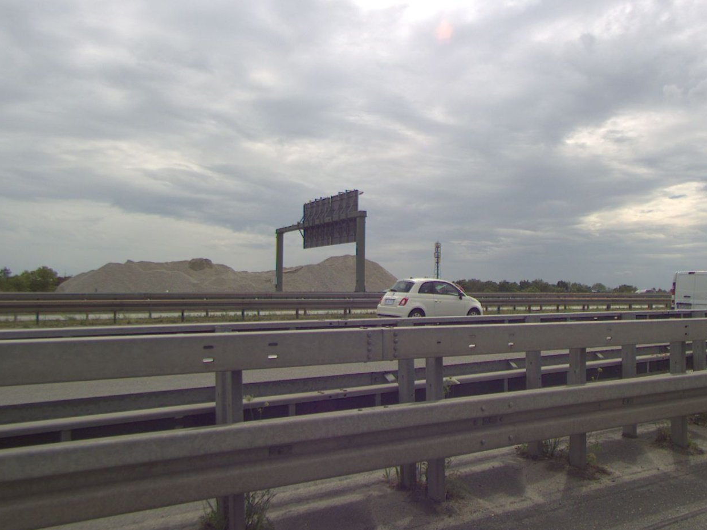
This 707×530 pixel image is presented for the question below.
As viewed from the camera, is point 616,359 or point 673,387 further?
point 616,359

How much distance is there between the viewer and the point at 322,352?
313cm

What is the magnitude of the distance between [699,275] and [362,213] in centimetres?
2760

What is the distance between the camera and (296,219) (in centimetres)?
5311

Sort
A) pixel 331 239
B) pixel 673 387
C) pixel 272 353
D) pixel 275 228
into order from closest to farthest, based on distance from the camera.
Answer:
pixel 272 353 → pixel 673 387 → pixel 331 239 → pixel 275 228

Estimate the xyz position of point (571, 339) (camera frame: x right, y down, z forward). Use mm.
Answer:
(1593, 524, 4023)

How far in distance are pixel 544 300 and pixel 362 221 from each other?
1998cm

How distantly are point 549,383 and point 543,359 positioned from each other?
0.37 m

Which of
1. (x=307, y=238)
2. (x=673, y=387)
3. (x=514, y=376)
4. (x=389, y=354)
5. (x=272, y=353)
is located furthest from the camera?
(x=307, y=238)

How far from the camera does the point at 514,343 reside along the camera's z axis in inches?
147

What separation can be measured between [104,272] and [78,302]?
64.7 metres

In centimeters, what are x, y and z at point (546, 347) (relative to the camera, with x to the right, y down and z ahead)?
(137, 56, 390)

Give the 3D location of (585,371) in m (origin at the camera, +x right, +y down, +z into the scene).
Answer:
(2.31, 1.01, 5.44)

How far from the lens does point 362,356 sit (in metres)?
3.21

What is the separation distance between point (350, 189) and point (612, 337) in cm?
4230

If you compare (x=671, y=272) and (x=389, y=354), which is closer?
(x=389, y=354)

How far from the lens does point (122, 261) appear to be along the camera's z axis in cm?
7917

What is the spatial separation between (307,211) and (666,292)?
36580 millimetres

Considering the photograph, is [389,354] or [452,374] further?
[452,374]

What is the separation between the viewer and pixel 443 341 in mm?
3481

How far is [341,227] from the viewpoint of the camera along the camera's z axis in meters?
47.0

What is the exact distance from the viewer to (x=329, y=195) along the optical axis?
162ft

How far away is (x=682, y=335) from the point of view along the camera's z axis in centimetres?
464
